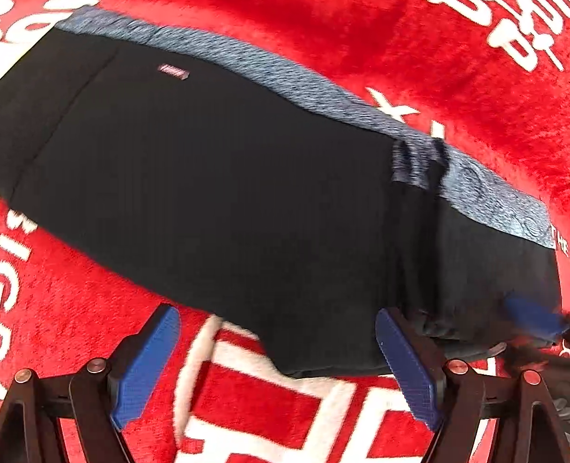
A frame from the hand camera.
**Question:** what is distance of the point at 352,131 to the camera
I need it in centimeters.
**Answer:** around 20.8 cm

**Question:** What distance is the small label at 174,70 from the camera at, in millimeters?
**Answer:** around 173 mm

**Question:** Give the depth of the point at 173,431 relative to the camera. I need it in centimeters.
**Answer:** around 14.0 cm

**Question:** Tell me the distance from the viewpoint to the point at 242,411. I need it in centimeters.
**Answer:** around 15.0 cm

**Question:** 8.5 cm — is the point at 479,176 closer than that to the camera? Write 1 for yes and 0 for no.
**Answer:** 0

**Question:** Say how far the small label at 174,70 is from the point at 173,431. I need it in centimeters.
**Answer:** around 24.8 cm

